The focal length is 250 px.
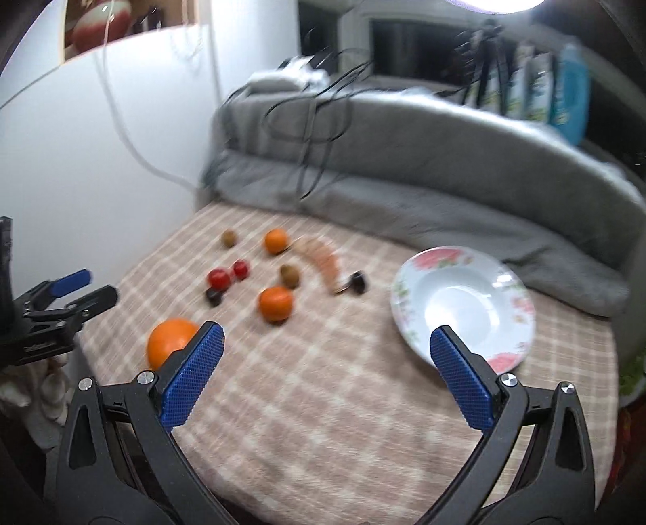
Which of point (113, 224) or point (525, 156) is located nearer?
point (525, 156)

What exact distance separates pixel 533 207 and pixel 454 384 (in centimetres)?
33.2

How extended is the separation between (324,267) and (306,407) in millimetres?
180

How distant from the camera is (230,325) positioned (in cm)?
28.2

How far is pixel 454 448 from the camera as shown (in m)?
0.15

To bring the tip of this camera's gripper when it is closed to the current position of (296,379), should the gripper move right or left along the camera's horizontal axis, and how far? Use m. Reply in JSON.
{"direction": "left", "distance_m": 0.029}

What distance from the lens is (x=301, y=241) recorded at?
0.39m

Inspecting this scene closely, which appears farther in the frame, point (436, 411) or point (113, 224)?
point (113, 224)

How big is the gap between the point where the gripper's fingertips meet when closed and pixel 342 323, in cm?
15.7

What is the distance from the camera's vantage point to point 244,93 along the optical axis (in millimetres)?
420

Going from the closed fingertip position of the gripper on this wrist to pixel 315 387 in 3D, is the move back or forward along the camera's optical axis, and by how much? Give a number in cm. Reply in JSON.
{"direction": "forward", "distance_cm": 9.4}

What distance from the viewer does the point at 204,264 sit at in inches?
14.43

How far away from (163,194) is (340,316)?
0.39 metres

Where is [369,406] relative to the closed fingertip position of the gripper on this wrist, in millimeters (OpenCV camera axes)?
(42, 107, 74)

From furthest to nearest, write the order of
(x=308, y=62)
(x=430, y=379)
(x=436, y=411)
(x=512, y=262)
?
(x=308, y=62) → (x=512, y=262) → (x=430, y=379) → (x=436, y=411)

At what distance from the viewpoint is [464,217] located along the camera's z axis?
30.9cm

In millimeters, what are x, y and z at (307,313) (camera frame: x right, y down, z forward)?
(-21, 70, 292)

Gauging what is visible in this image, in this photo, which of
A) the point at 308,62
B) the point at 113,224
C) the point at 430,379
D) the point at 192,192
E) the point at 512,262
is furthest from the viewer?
the point at 192,192

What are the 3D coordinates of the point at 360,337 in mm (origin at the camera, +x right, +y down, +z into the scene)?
(40, 91, 263)

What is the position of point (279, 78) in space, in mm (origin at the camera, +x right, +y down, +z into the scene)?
(-82, -322, 366)

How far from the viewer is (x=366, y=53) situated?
81.7 cm

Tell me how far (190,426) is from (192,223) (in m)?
0.39

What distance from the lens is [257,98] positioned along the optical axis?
392mm

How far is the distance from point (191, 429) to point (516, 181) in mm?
493

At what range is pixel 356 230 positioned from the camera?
15.20 inches

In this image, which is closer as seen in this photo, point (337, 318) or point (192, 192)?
point (337, 318)

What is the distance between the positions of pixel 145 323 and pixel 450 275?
423 mm
